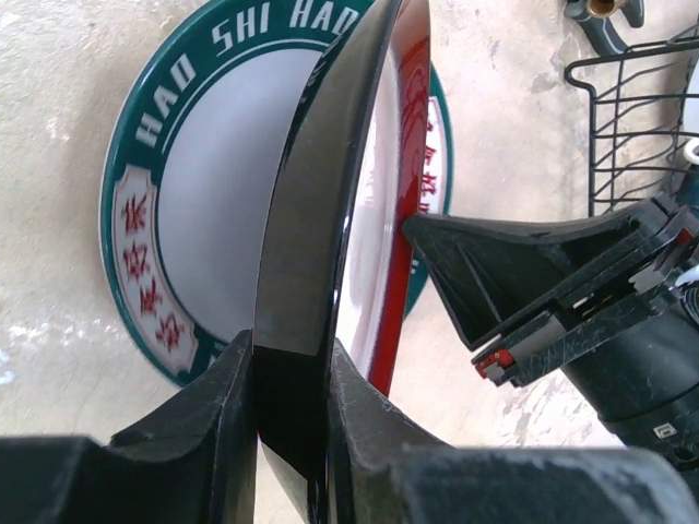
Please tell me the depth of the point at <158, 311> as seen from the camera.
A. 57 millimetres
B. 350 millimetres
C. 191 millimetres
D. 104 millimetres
C.
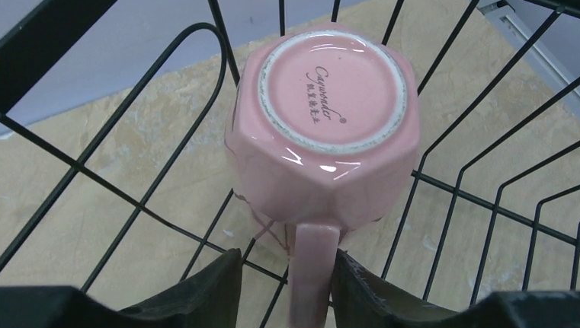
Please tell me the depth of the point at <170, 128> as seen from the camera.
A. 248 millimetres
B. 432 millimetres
A.
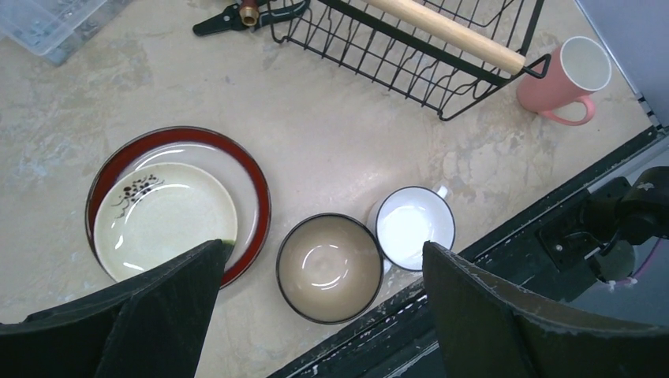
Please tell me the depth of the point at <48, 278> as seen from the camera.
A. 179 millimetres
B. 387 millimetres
B.
